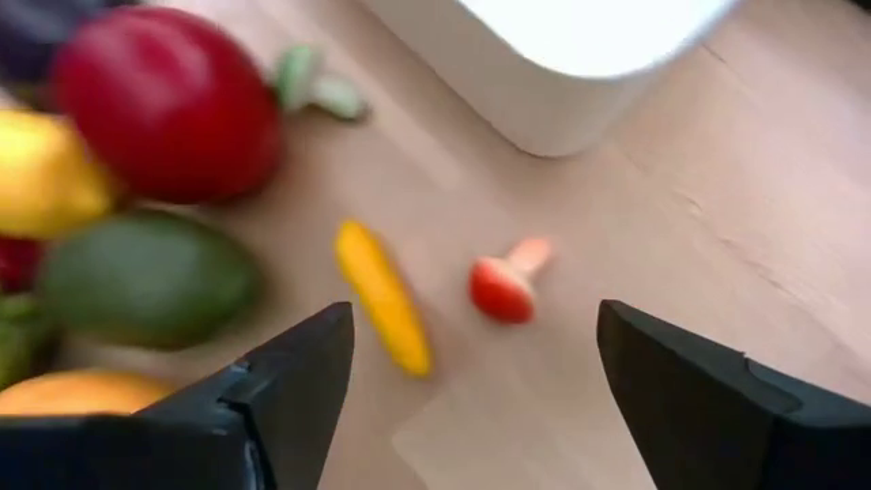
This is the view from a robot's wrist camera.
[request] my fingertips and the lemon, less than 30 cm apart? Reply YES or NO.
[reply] YES
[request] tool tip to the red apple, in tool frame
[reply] left 9.6 cm, up 4.9 cm, forward 5.5 cm
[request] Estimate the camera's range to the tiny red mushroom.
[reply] about 15.4 cm
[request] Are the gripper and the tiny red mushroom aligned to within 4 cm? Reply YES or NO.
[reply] YES
